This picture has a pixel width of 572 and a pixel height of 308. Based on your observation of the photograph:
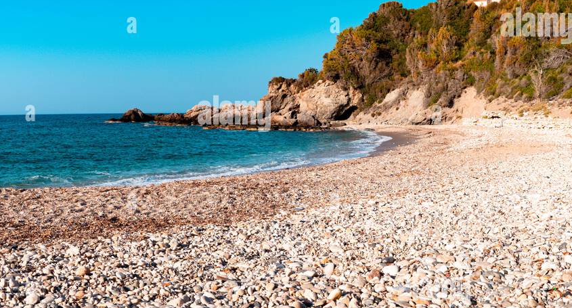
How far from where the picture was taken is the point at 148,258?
24.5 ft

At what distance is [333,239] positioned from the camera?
8.45 m

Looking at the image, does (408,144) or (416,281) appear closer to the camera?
(416,281)

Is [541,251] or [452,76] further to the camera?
[452,76]

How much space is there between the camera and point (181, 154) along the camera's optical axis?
31.5m

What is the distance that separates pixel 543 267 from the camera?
6.52m

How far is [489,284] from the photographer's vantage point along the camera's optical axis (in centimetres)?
601

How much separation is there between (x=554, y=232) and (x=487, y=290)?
2.97 meters

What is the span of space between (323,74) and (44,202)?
226 feet

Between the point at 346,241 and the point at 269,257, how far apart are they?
1557mm

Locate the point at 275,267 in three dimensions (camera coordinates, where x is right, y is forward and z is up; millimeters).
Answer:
(-168, 6941, -1703)

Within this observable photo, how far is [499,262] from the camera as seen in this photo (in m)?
6.77

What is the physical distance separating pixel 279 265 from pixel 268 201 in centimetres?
608

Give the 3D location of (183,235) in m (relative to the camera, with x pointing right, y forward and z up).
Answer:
(-2.06, 9.03, -1.62)

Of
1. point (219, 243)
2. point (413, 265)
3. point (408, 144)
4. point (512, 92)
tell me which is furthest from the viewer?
point (512, 92)

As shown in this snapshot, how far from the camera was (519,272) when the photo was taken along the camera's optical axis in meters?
6.39

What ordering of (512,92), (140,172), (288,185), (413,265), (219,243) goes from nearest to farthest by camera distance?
1. (413,265)
2. (219,243)
3. (288,185)
4. (140,172)
5. (512,92)

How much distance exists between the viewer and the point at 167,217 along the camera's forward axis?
36.1 feet

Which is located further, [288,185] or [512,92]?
[512,92]

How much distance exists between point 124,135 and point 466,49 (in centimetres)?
5013

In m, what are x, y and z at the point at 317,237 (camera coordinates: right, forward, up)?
(0.55, 8.67, -1.55)

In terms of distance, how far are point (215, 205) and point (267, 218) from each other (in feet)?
8.02

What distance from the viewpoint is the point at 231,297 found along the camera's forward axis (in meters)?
5.76
